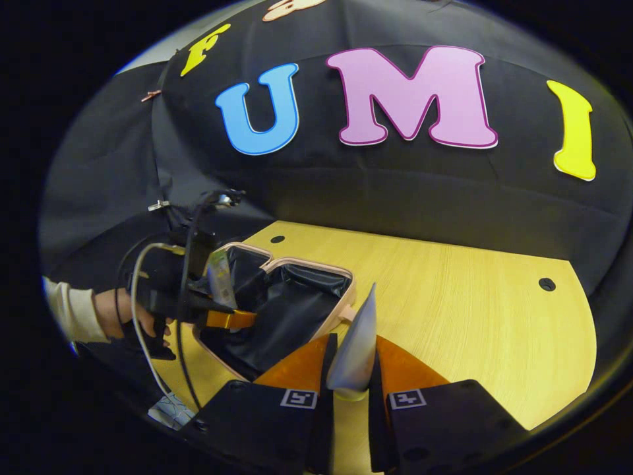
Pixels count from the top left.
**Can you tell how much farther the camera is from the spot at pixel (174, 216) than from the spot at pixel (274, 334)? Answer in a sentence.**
The depth of the spot at pixel (174, 216) exceeds that of the spot at pixel (274, 334) by 0.397m.

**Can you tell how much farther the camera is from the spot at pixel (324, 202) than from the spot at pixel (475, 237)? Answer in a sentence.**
The depth of the spot at pixel (324, 202) exceeds that of the spot at pixel (475, 237) by 0.210m.

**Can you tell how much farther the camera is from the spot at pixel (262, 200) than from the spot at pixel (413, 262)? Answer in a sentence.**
The depth of the spot at pixel (262, 200) exceeds that of the spot at pixel (413, 262) by 0.301m.

